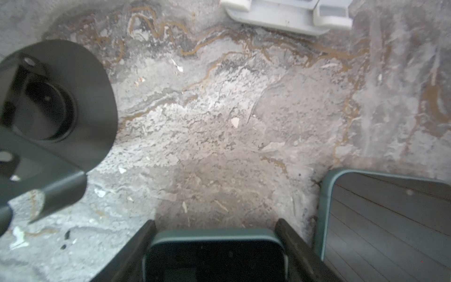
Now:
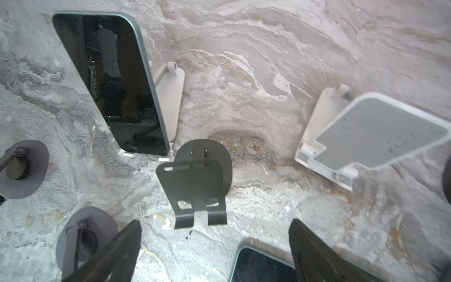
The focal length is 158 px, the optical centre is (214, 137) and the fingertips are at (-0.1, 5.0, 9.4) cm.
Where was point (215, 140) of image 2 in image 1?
[59, 40]
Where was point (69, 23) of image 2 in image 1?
out of view
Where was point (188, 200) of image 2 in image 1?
out of view
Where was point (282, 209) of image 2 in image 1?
[226, 127]
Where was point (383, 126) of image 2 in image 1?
out of view
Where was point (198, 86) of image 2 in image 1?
out of view
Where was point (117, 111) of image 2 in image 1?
out of view
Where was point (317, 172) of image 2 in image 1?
[274, 26]
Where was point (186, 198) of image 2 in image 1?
out of view
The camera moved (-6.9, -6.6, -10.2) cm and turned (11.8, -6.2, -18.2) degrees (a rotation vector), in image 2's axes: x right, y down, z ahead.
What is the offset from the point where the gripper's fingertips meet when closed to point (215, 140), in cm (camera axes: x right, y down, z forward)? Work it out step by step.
In image 1: (59, 40)
Lens distortion: small
With the camera's turn undone = (59, 40) rotated by (-11.8, 6.2, 18.2) degrees = (129, 53)
Shift in y = 53 - 140 = -87 px
Pixels from centre = 53 - 137 = -84 px
Depth = (focal length × move down - pixels from centre × move ahead) / shift = (158 × (-6.6) - (-84) × (-10.2)) / (-87) = (-1042.8 - 856.8) / (-87) = -1899.6 / (-87) = 21.8 cm
Right of the camera = (x - centre x) × depth / focal length = (215 - 214) × 21.8 / 158 = 0.1 cm
Down from the camera = (y - centre y) × depth / focal length = (140 - 137) × 21.8 / 158 = 0.4 cm
From the fingertips = (right, down, depth) - fingertips = (0.1, 0.4, 21.8) - (-0.1, 5.0, 9.4) = (0.2, -4.6, 12.4) cm
Between the fingers? no
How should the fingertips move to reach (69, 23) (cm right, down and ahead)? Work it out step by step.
In image 1: out of view, so can't triangulate
Estimated depth ≈ 12.3 cm
Right of the camera ≈ -11.3 cm
Down from the camera ≈ -8.4 cm
From the fingertips = (right, down, depth) - fingertips = (-11.3, -8.4, 12.3) - (-0.1, 5.0, 9.4) = (-11.2, -13.4, 2.9) cm
Between the fingers? no
